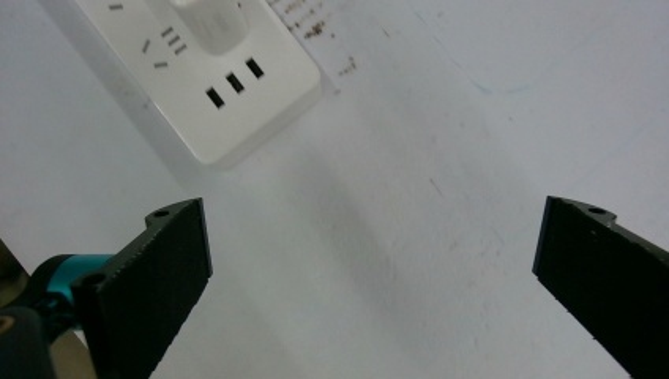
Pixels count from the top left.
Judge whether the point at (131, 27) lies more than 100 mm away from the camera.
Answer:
Yes
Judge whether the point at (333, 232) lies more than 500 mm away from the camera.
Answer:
No
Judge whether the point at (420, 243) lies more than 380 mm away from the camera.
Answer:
No
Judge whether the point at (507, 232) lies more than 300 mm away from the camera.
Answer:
No
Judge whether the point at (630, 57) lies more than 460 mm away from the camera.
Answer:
No
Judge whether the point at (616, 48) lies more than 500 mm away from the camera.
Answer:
No
